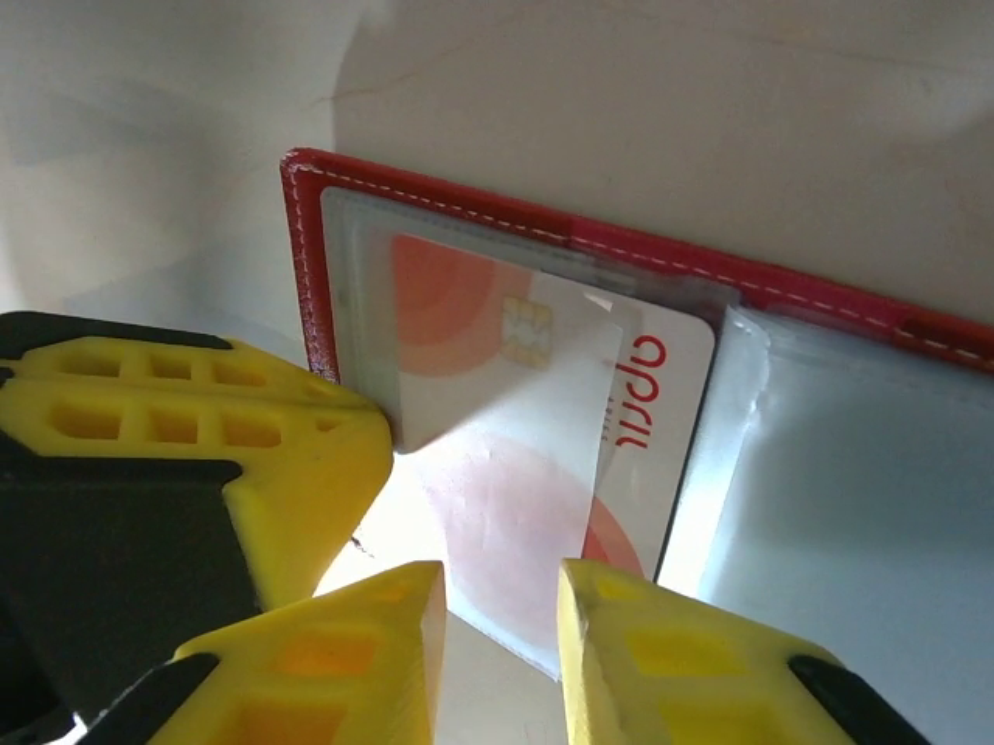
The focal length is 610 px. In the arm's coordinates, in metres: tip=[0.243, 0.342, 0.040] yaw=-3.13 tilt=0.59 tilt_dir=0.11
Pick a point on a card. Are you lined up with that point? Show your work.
Card: at (513, 404)
Spot straight below the gripper: (569, 511)
Error right in the image ≈ -0.012 m
Error up in the image ≈ 0.018 m
Image right, in the arm's axes = (cos(yaw), sin(yaw)) = (cos(-3.13), sin(-3.13)) = (-1.000, -0.012)
Image up, in the arm's axes = (-sin(yaw), cos(yaw)) = (0.012, -1.000)
Move = error right · image right + error up · image up = -0.012 · (-1.000, -0.012) + 0.018 · (0.012, -1.000) = (0.012, -0.018) m
Goal = tip + move = (0.243, 0.342) + (0.012, -0.018) = (0.255, 0.324) m
Distance to move = √(0.012² + (-0.018)²) = 0.022 m
Lined up (within 0.02 m)? 0.022 ≥ 0.02, so no
